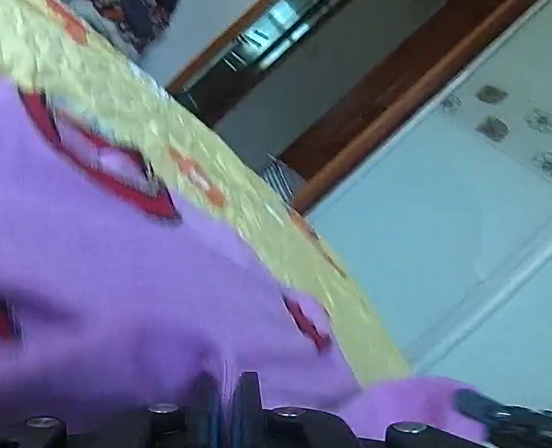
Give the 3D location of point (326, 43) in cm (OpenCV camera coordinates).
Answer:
(31.2, -110.0, 324.5)

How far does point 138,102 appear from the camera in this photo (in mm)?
670

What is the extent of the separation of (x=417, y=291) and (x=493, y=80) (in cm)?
76.0

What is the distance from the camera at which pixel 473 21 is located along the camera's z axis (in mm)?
2761

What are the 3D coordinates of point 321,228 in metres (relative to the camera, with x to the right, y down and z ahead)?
(0.149, 0.015, 1.804)

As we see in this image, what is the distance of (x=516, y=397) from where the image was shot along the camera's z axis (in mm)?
958

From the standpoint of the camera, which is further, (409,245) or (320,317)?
(409,245)

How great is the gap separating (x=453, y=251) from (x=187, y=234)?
1055 mm

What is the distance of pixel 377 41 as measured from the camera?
3.22 m

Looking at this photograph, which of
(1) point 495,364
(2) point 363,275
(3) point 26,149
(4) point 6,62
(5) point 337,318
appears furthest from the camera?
(2) point 363,275

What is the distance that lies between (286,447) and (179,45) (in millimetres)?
2662

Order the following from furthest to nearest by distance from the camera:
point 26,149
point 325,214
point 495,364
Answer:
point 325,214 → point 495,364 → point 26,149

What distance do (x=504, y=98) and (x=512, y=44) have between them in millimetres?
272

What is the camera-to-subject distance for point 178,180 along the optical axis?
0.55 m

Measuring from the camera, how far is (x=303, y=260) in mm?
769

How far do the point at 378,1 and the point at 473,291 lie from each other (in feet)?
7.80

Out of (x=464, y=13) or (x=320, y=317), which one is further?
(x=464, y=13)

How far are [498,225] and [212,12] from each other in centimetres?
182.4

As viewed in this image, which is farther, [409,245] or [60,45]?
[409,245]

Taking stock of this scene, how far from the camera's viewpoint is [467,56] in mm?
1747

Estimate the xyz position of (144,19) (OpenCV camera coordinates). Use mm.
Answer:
(-533, -853, 2141)

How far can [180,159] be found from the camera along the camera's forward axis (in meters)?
0.64

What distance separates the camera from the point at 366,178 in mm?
1795
